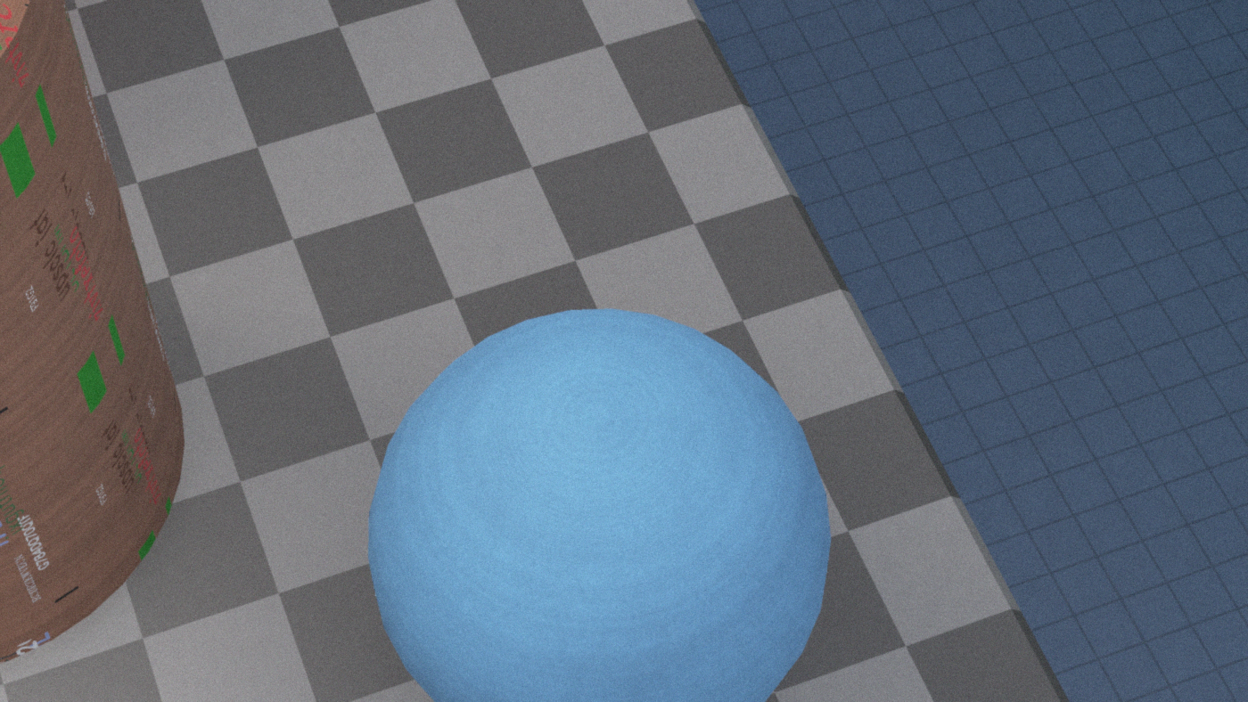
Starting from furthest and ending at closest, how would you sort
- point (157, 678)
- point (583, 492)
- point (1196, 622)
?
point (1196, 622)
point (157, 678)
point (583, 492)

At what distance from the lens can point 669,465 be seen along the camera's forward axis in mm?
326

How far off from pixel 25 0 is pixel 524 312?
0.453ft

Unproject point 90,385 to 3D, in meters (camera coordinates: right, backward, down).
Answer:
(-0.075, -0.347, 0.005)

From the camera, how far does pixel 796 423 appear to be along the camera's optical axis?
0.350 metres

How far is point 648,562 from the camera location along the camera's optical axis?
32.3cm

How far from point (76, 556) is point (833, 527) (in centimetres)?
11.9

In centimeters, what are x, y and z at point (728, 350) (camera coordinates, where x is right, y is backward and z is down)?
(1.5, -35.1, 0.0)

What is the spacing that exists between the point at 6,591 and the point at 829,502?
130 mm

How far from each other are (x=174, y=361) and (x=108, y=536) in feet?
0.164

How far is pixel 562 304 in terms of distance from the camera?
1.379 ft

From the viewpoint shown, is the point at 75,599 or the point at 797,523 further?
the point at 75,599

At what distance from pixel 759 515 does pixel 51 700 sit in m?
0.121

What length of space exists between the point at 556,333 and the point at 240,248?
0.342ft

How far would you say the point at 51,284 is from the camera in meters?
0.325

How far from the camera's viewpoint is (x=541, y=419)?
32.9 cm

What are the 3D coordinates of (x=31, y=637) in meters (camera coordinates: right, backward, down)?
(-0.090, -0.374, 0.044)

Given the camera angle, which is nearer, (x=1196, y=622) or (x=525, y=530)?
(x=525, y=530)

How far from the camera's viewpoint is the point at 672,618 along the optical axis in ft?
1.066

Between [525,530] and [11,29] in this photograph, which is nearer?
[11,29]

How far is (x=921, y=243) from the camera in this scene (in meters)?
1.237

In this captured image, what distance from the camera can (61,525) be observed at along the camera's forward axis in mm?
359

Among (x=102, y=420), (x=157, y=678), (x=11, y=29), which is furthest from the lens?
(x=157, y=678)
